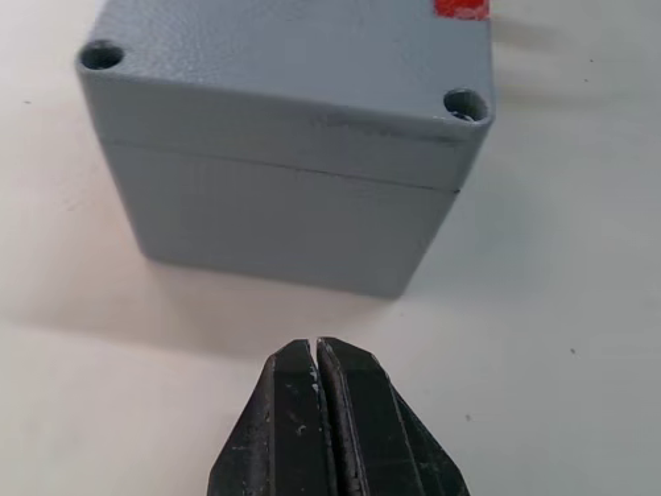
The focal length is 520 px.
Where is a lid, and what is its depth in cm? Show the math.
Position in the image: (290, 60)
Endpoints: (89, 45), (493, 103)
Apparent size = sqrt((493 - 89)^2 + (103 - 45)^2) = 408 px
Physical size ≈ 7.2 cm
Depth = focal length * physical size / apparent size = 520 * 7.2 / 408 = 9.2 cm
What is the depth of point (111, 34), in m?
0.10
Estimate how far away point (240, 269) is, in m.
0.14
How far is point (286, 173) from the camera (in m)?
0.10
